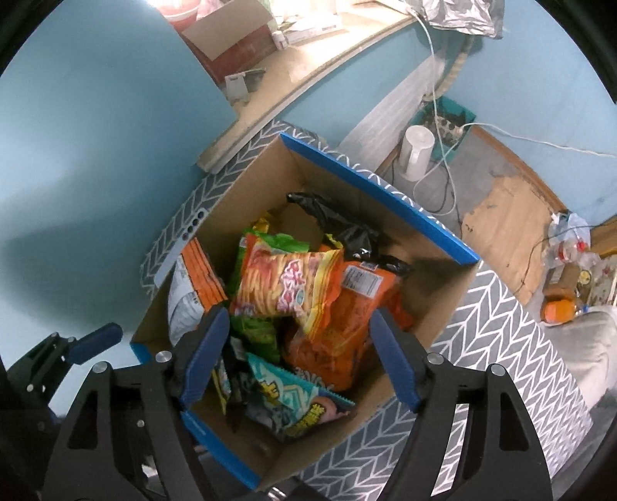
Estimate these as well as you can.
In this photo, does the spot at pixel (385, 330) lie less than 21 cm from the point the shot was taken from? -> Yes
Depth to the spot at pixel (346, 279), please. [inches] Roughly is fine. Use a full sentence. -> The distance from the camera to the spot at pixel (346, 279) is 8 in.
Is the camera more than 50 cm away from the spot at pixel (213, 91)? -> No
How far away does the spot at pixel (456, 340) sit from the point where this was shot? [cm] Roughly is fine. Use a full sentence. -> The spot at pixel (456, 340) has a depth from the camera of 22 cm.
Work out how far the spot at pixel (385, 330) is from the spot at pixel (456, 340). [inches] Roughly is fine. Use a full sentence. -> The distance separating the spot at pixel (385, 330) and the spot at pixel (456, 340) is roughly 8 in.
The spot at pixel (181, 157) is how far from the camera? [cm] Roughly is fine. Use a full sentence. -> Measured from the camera, the spot at pixel (181, 157) is 31 cm away.
